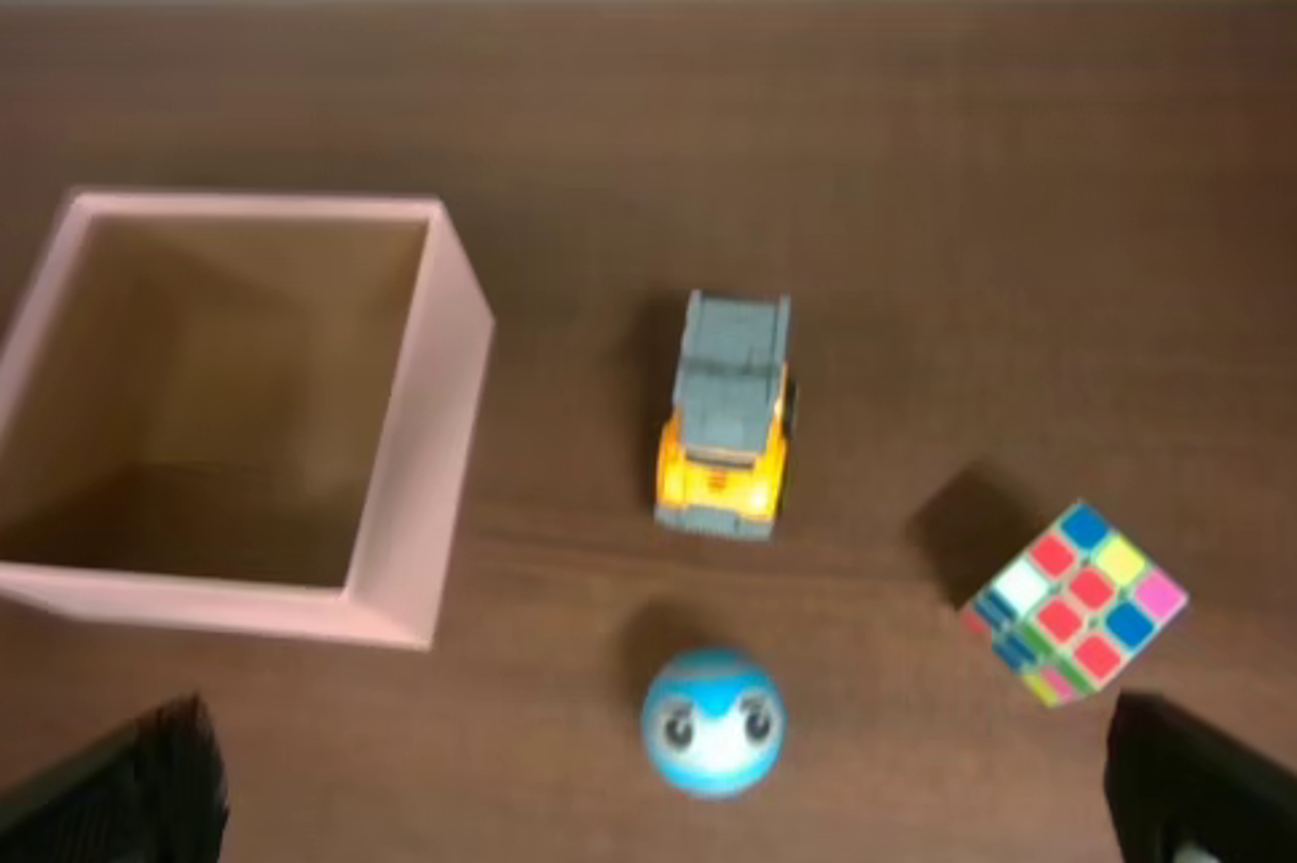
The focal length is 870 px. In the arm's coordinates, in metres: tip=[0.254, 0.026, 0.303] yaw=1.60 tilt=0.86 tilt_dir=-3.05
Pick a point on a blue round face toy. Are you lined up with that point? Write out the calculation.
Blue round face toy: at (711, 708)
Where the gripper would land if lowered straight down: (688, 806)
Offset right in the image ≈ 0.011 m
Offset up in the image ≈ 0.034 m
Image right, in the arm's axes = (cos(yaw), sin(yaw)) = (cos(1.60), sin(1.60)) = (-0.029, 1.000)
Image up, in the arm's axes = (-sin(yaw), cos(yaw)) = (-1.000, -0.029)
Move = offset right * image right + offset up * image up = 0.011 * (-0.029, 1.000) + 0.034 * (-1.000, -0.029) = (-0.034, 0.010) m
Target = tip + move = (0.254, 0.026) + (-0.034, 0.010) = (0.220, 0.036) m
Distance to move = sqrt((-0.034)^2 + 0.010^2) = 0.035 m
Lined up (within 0.02 m)? 0.035 >= 0.02, so no
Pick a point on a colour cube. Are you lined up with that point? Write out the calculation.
Colour cube: at (1081, 601)
Where the gripper would land if lowered straight down: (688, 806)
Offset right in the image ≈ 0.160 m
Offset up in the image ≈ 0.075 m
Image right, in the arm's axes = (cos(yaw), sin(yaw)) = (cos(1.60), sin(1.60)) = (-0.029, 1.000)
Image up, in the arm's axes = (-sin(yaw), cos(yaw)) = (-1.000, -0.029)
Move = offset right * image right + offset up * image up = 0.160 * (-0.029, 1.000) + 0.075 * (-1.000, -0.029) = (-0.080, 0.158) m
Target = tip + move = (0.254, 0.026) + (-0.080, 0.158) = (0.174, 0.184) m
Distance to move = sqrt((-0.080)^2 + 0.158^2) = 0.177 m
Lined up (within 0.02 m)? 0.177 >= 0.02, so no
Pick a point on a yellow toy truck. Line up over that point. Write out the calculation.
Yellow toy truck: at (735, 397)
Where the gripper would land if lowered straight down: (688, 806)
Offset right in the image ≈ 0.024 m
Offset up in the image ≈ 0.162 m
Image right, in the arm's axes = (cos(yaw), sin(yaw)) = (cos(1.60), sin(1.60)) = (-0.029, 1.000)
Image up, in the arm's axes = (-sin(yaw), cos(yaw)) = (-1.000, -0.029)
Move = offset right * image right + offset up * image up = 0.024 * (-0.029, 1.000) + 0.162 * (-1.000, -0.029) = (-0.163, 0.019) m
Target = tip + move = (0.254, 0.026) + (-0.163, 0.019) = (0.091, 0.045) m
Distance to move = sqrt((-0.163)^2 + 0.019^2) = 0.164 m
Lined up to begin with (within 0.02 m)? 0.164 >= 0.02, so no
